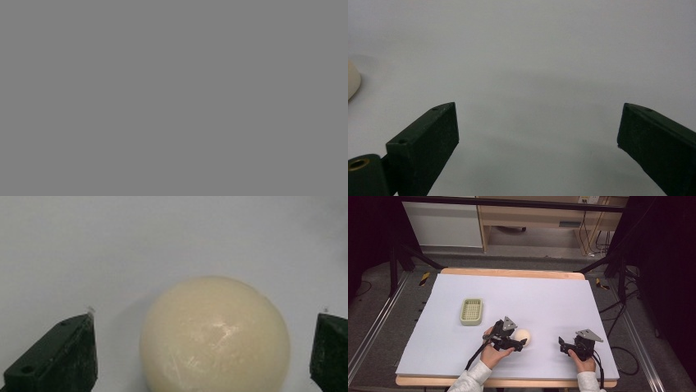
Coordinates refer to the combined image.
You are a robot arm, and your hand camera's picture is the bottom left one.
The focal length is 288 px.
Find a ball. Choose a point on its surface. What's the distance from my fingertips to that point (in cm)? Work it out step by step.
Where the fingertips would meet: pixel (198, 333), depth ~ 11.4 cm
Ball: pixel (215, 350), depth ~ 11.5 cm
Forward = object depth - fingertip depth = 11.5 - 11.4 = 0.1 cm
Right of the fingertips ~ 0.7 cm
Down from the fingertips ~ 0.7 cm
Total distance = sqrt(forward**2 + right**2 + down**2) = sqrt(0.1**2 + 0.7**2 + 0.7**2) = 1.0 cm
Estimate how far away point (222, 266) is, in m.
0.185
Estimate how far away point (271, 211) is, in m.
0.217
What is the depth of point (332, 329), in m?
0.087
